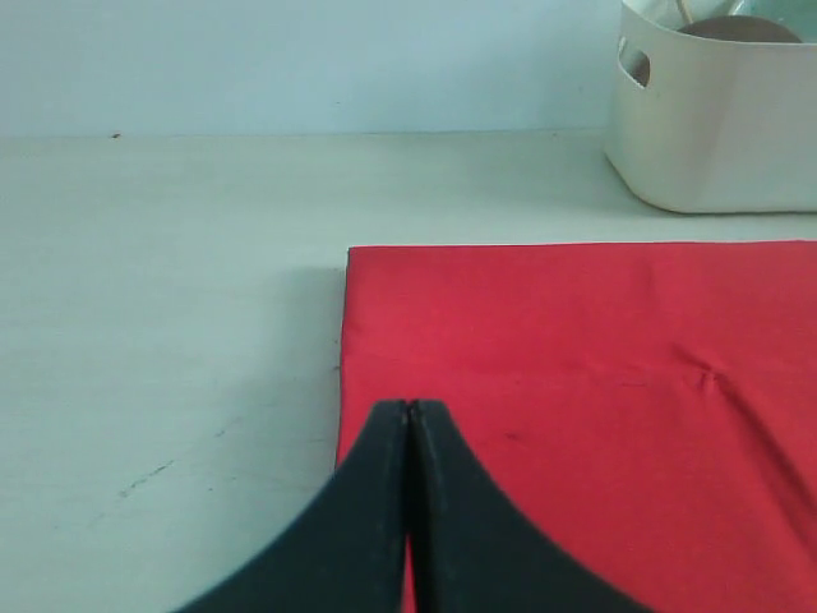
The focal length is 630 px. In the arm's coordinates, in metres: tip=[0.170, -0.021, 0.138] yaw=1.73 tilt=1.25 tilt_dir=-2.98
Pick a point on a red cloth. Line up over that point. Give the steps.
Red cloth: at (576, 382)
Where the gripper would land: below the picture
Error right in the picture ≈ 0.097 m
Error up in the picture ≈ 0.169 m
Picture right, in the arm's axes = (cos(yaw), sin(yaw)) = (cos(1.73), sin(1.73)) = (-0.159, 0.987)
Picture up, in the arm's axes = (-sin(yaw), cos(yaw)) = (-0.987, -0.159)
Move = error right × picture right + error up × picture up = 0.097 × (-0.159, 0.987) + 0.169 × (-0.987, -0.159) = (-0.182, 0.069) m
Target = tip + move = (0.170, -0.021) + (-0.182, 0.069) = (-0.012, 0.048) m
Distance to move = √((-0.182)² + 0.069²) = 0.195 m
Lined up to begin with (within 0.02 m)? 0.195 ≥ 0.02, so no
